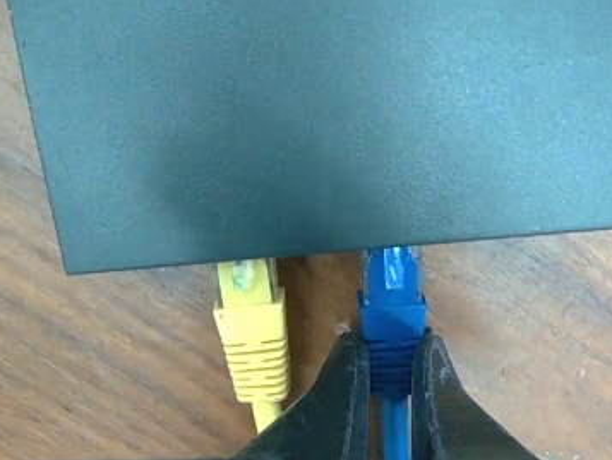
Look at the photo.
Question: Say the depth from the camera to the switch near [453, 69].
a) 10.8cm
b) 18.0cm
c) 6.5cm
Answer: a

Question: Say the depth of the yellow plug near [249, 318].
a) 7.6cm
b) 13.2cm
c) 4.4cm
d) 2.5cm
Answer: b

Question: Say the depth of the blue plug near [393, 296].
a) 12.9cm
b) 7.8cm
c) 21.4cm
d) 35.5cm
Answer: a

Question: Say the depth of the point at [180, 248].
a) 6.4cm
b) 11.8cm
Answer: b

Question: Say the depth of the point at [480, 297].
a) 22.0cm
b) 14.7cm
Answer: b

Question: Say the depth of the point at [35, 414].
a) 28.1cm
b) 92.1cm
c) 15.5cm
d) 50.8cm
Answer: c

